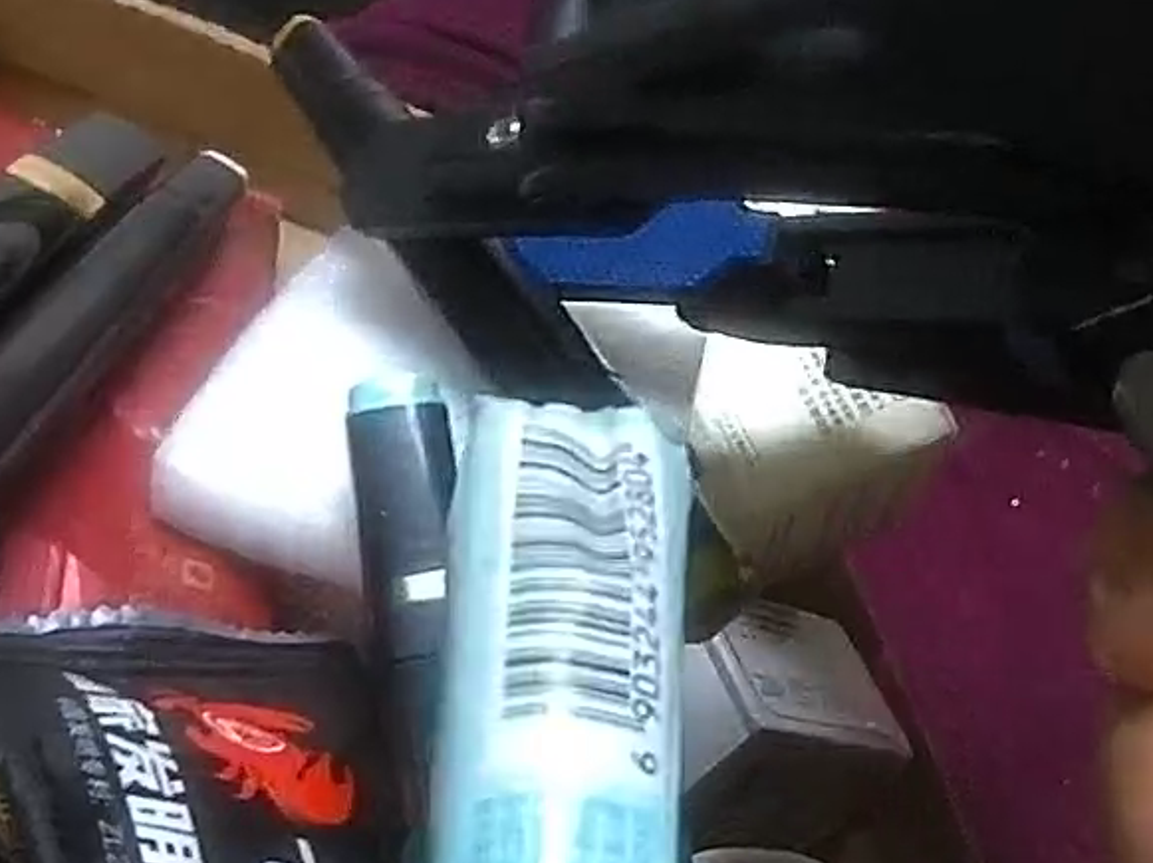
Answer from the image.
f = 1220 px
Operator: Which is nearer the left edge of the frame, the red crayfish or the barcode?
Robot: The red crayfish.
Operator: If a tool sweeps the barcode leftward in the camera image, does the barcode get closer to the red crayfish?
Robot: Yes.
